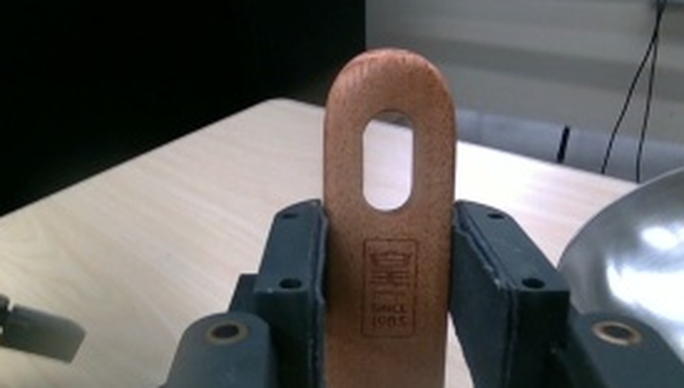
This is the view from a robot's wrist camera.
> Determine whether pixel (451, 70) is positioned at a distance of less than 3.4ft from the camera. (Y/N)
N
> I need to know if pixel (53, 130) is closer than 2ft to the camera. (Y/N)
N
> Are the camera and pixel (598, 197) separated by more than 0.7ft? (Y/N)
Y
> Need the farther of pixel (143, 140) and pixel (123, 302) from the camera.
Pixel (143, 140)
> What is the distance between the camera and pixel (299, 1)? A rough figure will do.
5ft
